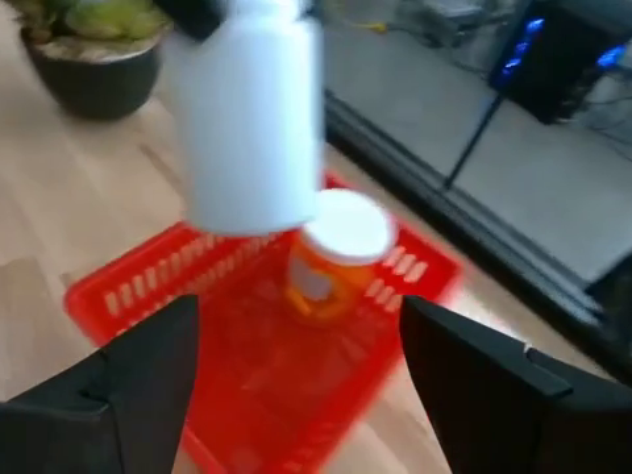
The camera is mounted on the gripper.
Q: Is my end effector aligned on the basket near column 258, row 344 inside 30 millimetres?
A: No
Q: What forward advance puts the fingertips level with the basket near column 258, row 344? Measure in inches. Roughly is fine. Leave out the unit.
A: 4
